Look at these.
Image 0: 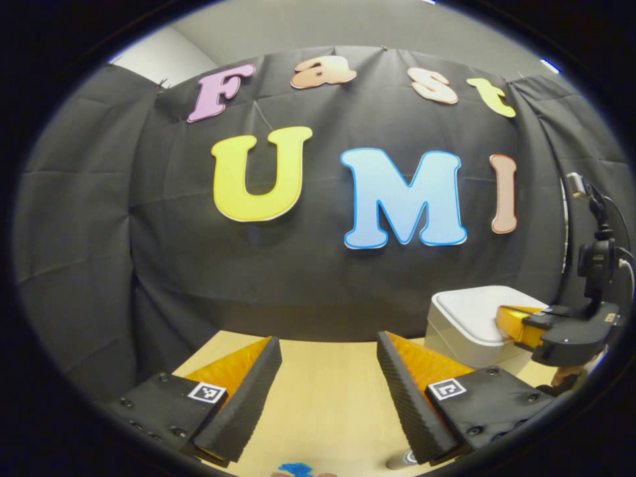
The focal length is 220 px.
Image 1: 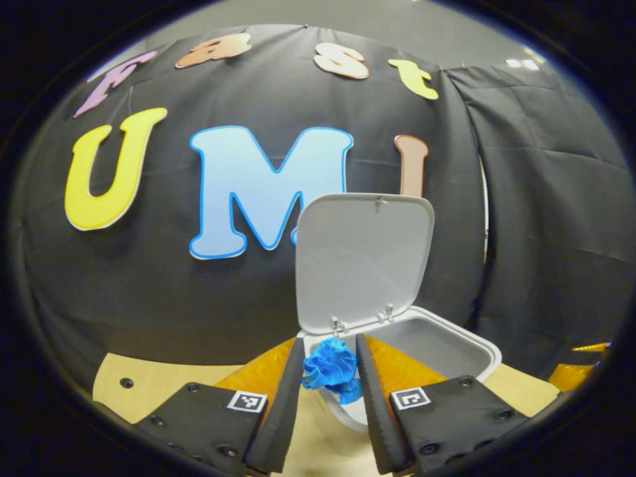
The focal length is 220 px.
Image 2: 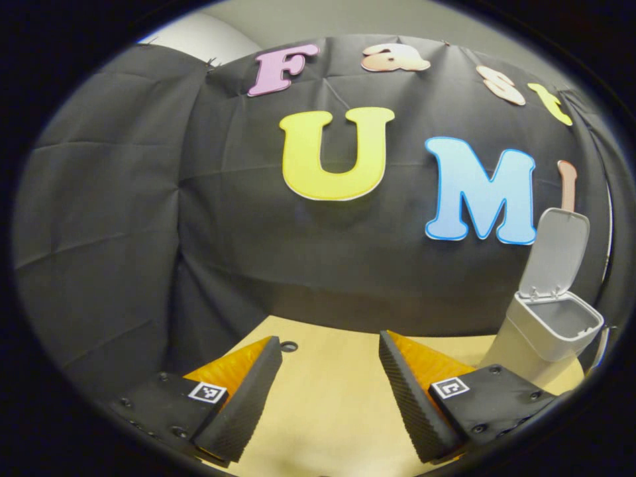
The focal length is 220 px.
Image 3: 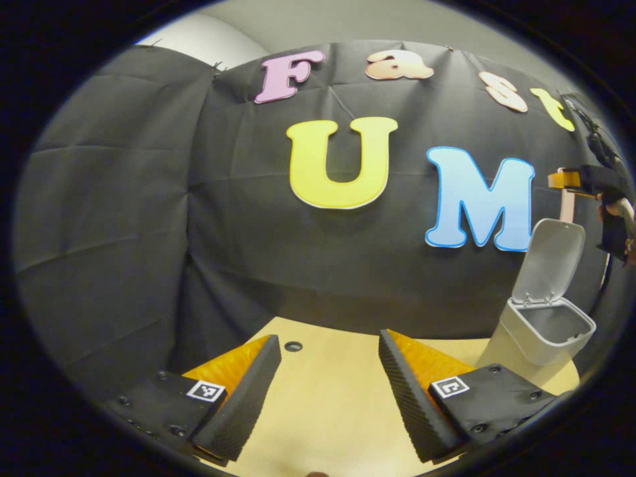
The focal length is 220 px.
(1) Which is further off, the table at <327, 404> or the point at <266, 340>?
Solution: the table at <327, 404>
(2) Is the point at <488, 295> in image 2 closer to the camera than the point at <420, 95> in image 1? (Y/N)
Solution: Y
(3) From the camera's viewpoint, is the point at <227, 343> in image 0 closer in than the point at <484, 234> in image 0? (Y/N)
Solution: N
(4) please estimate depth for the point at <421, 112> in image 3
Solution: 50.2 centimeters
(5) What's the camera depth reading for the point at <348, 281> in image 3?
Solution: 64.8 centimeters
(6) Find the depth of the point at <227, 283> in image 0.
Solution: 65.2 centimeters
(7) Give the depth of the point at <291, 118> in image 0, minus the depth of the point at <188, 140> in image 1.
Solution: 23.3 centimeters
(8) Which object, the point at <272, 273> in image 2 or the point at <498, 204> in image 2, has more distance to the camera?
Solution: the point at <272, 273> in image 2
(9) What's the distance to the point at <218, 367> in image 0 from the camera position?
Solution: 8.6 centimeters
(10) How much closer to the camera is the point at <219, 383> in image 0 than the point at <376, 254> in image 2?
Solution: 48.7 centimeters
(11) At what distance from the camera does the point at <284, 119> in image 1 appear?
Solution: 41.9 centimeters
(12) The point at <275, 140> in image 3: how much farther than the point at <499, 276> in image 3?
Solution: 26.2 centimeters
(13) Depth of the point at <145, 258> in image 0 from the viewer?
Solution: 69.2 centimeters
